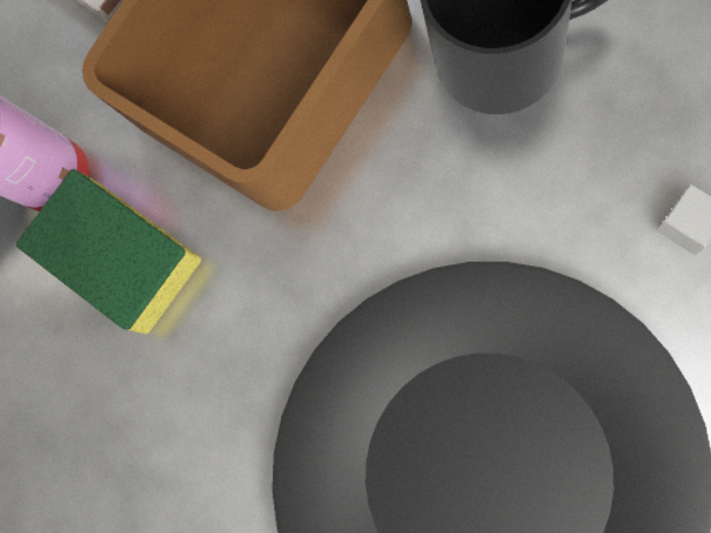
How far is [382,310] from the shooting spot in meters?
0.47

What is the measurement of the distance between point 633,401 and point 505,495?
89mm

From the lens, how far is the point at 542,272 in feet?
1.49

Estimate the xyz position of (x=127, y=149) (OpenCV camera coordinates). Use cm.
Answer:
(-14.5, -7.5, 53.6)

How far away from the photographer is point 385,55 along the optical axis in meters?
0.50

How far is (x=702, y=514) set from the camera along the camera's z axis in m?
0.42

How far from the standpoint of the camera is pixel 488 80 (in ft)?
1.46

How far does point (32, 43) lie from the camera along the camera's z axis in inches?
22.14

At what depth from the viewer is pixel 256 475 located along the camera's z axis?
48.2cm

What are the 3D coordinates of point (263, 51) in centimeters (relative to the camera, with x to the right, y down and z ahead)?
(-5.7, -13.6, 52.6)

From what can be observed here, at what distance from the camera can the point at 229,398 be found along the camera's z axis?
1.619ft

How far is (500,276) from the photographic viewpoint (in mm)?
461

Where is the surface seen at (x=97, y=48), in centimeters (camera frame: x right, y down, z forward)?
(-14.6, -12.3, 48.0)
